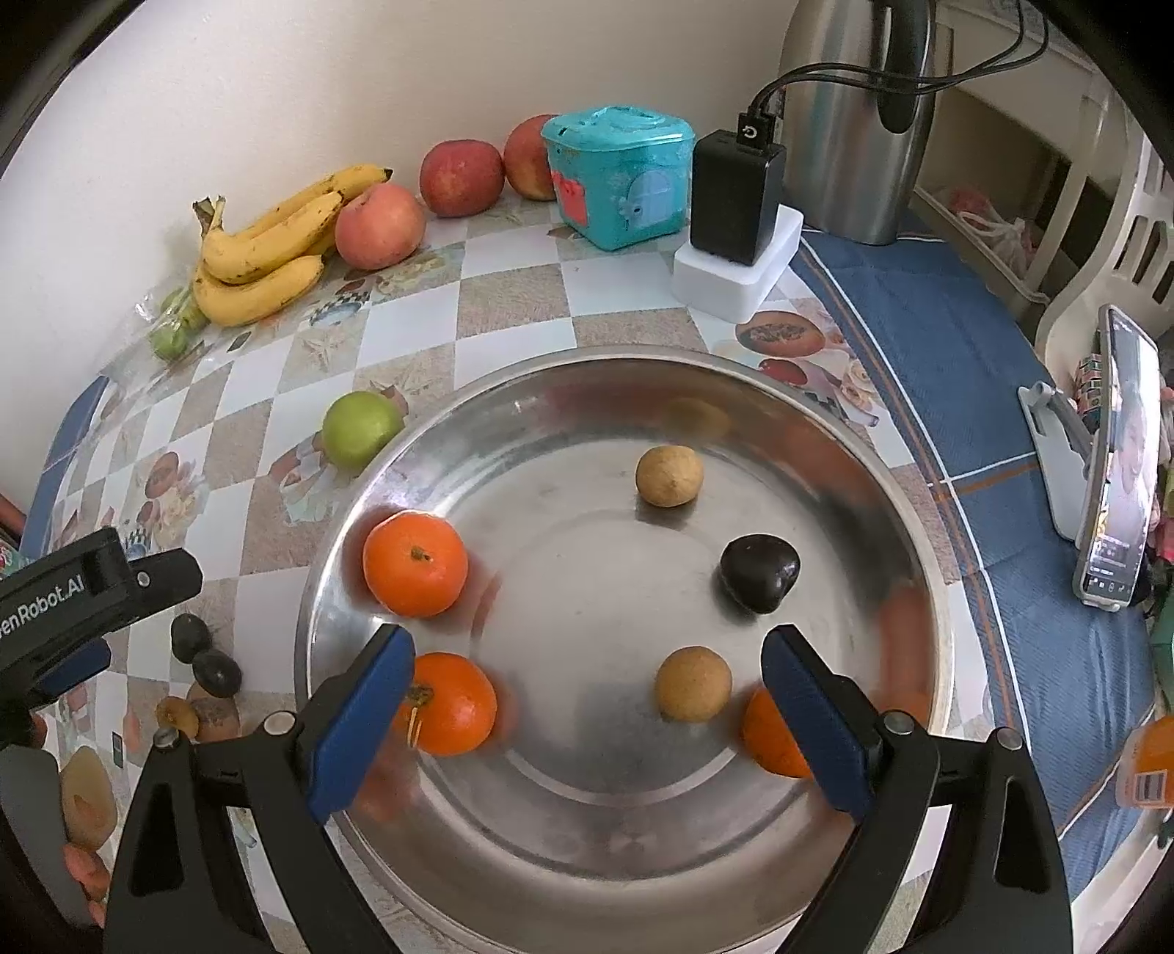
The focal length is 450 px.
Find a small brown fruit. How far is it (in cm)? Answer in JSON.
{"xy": [670, 472], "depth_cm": 16.3}
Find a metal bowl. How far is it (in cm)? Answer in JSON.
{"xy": [596, 826], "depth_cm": 12.9}
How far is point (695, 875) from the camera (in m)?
0.114
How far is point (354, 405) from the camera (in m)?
0.179
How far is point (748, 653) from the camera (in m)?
0.151
